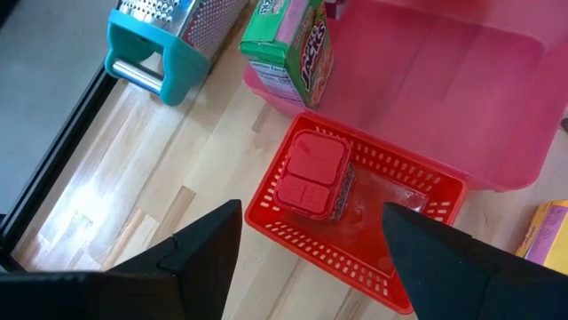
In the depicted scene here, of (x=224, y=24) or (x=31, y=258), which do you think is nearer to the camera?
(x=224, y=24)

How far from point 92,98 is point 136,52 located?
101 mm

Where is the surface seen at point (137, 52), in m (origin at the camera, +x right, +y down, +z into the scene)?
(-0.193, -0.143, 0.368)

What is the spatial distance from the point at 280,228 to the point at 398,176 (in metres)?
0.12

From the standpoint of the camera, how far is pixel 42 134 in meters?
1.45

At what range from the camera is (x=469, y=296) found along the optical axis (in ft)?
0.21

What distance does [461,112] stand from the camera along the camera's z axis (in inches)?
11.16

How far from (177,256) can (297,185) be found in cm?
16.0

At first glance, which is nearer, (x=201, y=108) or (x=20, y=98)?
(x=201, y=108)

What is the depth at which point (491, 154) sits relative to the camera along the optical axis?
26.8cm

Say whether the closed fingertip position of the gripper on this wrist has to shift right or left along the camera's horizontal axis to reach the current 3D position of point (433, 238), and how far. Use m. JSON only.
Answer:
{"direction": "right", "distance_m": 0.029}

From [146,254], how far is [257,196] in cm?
18.8

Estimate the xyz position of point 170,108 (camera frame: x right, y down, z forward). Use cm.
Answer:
(-15.1, -7.0, 37.5)

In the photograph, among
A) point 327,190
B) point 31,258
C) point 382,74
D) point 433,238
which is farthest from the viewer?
point 31,258

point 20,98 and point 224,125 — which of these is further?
point 20,98

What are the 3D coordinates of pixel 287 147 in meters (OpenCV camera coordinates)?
(0.001, -0.014, 0.254)

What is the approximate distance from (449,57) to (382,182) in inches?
5.94

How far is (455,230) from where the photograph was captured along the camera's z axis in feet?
0.26

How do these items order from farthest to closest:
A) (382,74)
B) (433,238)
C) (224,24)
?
(224,24) > (382,74) > (433,238)

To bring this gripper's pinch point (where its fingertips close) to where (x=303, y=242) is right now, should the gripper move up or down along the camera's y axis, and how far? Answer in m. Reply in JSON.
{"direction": "down", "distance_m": 0.053}

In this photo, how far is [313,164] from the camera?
22.1cm

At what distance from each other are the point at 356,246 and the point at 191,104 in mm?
262

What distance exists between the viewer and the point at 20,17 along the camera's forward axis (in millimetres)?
1685

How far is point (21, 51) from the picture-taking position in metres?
1.61

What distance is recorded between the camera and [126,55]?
1.172 feet

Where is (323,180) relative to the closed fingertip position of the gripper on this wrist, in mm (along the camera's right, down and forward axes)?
(18, -6, 107)

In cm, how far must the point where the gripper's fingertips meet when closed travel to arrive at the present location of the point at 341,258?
17.3
